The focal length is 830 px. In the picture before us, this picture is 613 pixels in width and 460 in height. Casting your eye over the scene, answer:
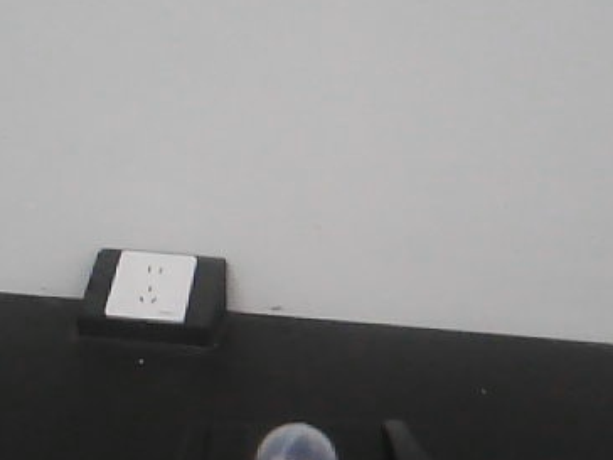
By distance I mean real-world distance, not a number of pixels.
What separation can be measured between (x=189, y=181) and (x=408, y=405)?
13.06 inches

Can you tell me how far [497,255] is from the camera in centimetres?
88.8

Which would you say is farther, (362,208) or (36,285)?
(36,285)

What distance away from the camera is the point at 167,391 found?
786 mm

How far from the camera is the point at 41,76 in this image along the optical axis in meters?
0.87

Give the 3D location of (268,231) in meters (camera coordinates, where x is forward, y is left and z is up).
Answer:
(0.908, 0.042, -0.002)

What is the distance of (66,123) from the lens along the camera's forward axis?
885 millimetres

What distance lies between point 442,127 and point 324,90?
124 mm

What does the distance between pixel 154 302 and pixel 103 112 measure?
0.21 meters

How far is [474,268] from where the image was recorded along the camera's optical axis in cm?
89.8

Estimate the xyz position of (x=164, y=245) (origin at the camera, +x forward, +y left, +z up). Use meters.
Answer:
(0.928, 0.159, -0.017)

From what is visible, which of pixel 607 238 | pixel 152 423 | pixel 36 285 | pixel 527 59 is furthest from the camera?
pixel 36 285

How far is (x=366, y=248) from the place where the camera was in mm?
903

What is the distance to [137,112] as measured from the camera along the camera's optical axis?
0.87 metres

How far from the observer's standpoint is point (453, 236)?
2.909 ft

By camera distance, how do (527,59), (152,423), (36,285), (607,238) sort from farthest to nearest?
(36,285) → (607,238) → (527,59) → (152,423)

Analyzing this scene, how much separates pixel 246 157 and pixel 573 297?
1.249 ft

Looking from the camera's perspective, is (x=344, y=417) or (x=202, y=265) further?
(x=202, y=265)

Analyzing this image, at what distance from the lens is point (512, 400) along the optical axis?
794 mm

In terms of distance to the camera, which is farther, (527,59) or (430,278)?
(430,278)

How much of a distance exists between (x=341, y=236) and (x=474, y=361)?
19.2 centimetres

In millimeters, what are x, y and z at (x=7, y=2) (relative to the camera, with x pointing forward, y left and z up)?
(845, 300, 228)

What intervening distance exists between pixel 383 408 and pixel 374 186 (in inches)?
9.30
